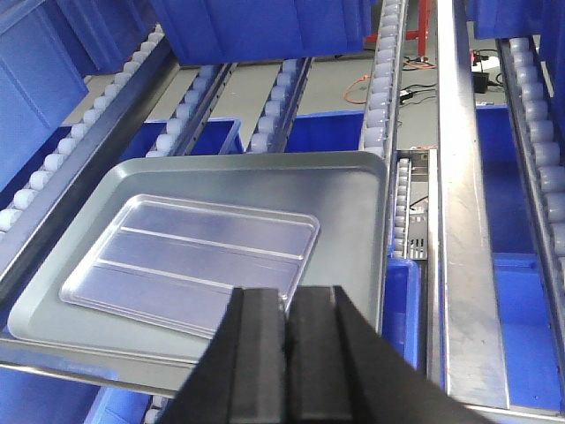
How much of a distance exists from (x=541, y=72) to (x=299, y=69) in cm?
32.7

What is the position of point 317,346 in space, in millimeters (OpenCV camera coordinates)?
(7, 30, 87)

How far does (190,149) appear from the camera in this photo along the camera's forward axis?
650 millimetres

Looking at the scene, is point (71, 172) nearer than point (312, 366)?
No

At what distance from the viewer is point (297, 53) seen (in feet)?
2.179

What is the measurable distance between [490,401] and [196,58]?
2.062 ft

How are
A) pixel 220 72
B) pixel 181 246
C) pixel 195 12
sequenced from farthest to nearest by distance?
pixel 220 72 > pixel 195 12 > pixel 181 246

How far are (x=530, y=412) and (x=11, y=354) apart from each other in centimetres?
41.9

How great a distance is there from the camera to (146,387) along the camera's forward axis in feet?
1.127

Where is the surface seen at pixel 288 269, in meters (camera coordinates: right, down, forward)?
(0.005, 0.067, 0.399)

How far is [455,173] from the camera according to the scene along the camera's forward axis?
1.383 feet

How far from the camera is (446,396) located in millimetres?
68

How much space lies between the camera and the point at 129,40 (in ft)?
2.644

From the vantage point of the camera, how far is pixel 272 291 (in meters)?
0.105

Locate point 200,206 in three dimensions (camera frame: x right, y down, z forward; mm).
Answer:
(-93, 10, 489)

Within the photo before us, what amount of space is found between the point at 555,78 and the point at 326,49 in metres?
0.307

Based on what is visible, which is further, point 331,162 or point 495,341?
point 331,162

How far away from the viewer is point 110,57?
2.517ft

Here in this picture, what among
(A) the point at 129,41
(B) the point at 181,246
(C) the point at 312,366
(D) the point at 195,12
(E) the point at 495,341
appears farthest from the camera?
(A) the point at 129,41

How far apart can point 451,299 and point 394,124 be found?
285mm

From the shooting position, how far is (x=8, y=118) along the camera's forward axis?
1.989 feet

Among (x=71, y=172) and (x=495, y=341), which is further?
(x=71, y=172)

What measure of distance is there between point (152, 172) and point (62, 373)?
26.3 centimetres
